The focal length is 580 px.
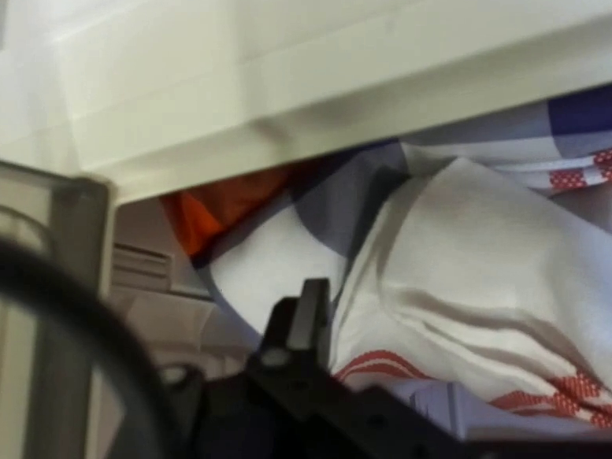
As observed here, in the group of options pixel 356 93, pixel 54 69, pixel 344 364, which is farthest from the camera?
pixel 344 364

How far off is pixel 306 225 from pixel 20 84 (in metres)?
0.090

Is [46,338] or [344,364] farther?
[344,364]

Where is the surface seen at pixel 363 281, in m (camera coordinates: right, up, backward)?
(0.020, -0.018, -0.195)

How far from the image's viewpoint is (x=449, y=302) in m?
0.169

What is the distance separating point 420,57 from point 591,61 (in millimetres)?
29

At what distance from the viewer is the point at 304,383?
0.109m

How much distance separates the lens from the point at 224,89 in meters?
0.128

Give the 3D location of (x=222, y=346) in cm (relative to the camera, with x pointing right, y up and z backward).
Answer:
(-3.4, -4.8, -24.2)

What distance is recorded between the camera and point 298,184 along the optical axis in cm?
18.9

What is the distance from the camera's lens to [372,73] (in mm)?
106

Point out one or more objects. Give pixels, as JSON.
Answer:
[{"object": "blurred cable", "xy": [84, 320]}]

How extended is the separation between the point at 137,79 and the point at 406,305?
0.098 m

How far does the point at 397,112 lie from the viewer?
11.1 cm

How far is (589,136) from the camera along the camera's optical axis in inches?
5.54

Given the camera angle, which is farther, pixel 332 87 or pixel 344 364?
pixel 344 364

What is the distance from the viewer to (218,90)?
12.9 centimetres

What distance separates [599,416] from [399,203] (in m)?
0.094
